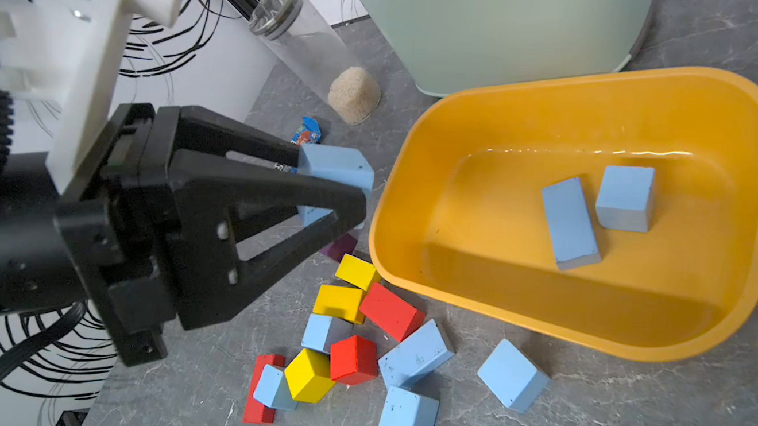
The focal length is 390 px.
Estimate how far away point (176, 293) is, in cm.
14.3
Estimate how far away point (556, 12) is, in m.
0.267
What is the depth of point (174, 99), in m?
0.684
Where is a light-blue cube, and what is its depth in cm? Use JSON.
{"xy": [511, 376], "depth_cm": 24.5}
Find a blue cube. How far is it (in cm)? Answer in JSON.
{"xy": [408, 419], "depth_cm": 27.1}
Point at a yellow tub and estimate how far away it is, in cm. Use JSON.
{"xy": [457, 240], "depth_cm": 34.2}
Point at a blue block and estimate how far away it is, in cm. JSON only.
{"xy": [565, 201], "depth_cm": 28.5}
